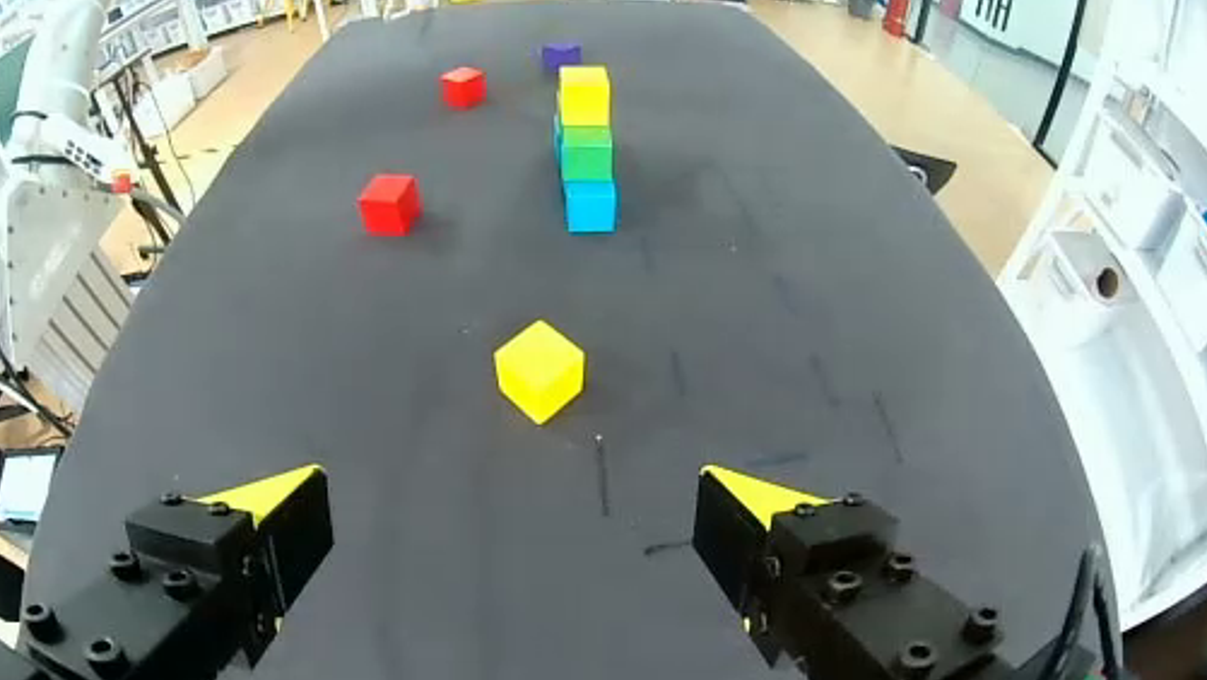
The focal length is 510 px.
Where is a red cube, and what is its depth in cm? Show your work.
Pixel: (389, 203)
Opposite edges: (390, 174), (390, 235)
Size in pixels = 235 - 174 = 61 px
True size ~ 4.2 cm
Depth = focal length * true size / size in pixels = 510 * 4.2 / 61 = 35.1 cm
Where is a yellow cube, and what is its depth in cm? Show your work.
Pixel: (540, 367)
Opposite edges: (511, 340), (570, 400)
Size in pixels = sqrt((570 - 511)**2 + (400 - 340)**2) = 84 px
True size ~ 4.0 cm
Depth = focal length * true size / size in pixels = 510 * 4.0 / 84 = 24.3 cm
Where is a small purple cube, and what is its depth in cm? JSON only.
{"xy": [555, 54], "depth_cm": 49.9}
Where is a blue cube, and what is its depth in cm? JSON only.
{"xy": [589, 198], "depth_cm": 31.5}
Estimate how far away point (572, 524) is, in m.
0.203
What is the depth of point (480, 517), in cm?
20.8
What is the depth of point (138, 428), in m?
0.240
